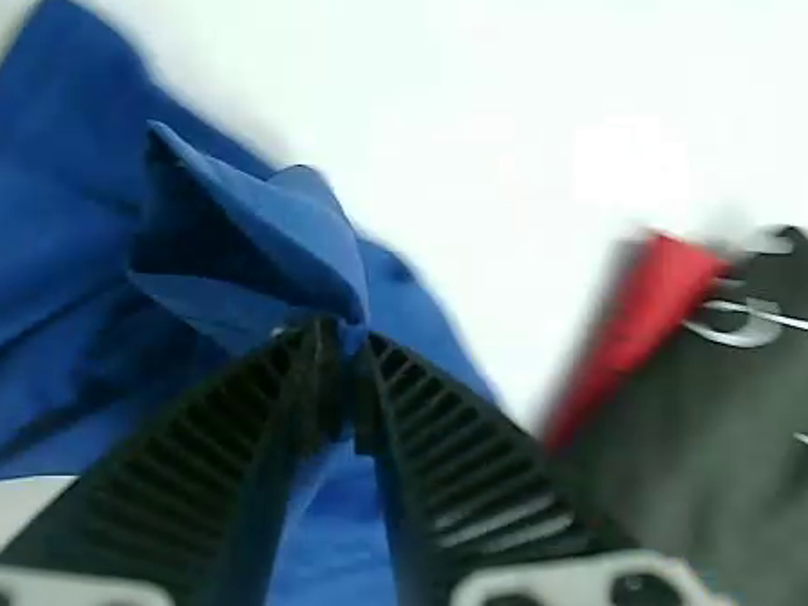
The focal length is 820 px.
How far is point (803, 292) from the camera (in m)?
0.29
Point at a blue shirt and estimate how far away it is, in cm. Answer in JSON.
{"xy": [29, 250], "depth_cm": 27.2}
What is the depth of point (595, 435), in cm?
28.4
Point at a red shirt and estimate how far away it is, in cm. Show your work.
Pixel: (642, 321)
Opposite edges: (544, 425), (696, 243)
Size in pixels = √((696 - 544)² + (425 - 243)²) = 237 px
Real size ≈ 8.7 cm
Depth = focal length · real size / size in pixels = 820 · 8.7 / 237 = 30.1 cm
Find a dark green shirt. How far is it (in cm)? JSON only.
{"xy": [778, 449], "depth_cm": 27.4}
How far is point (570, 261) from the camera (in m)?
0.31
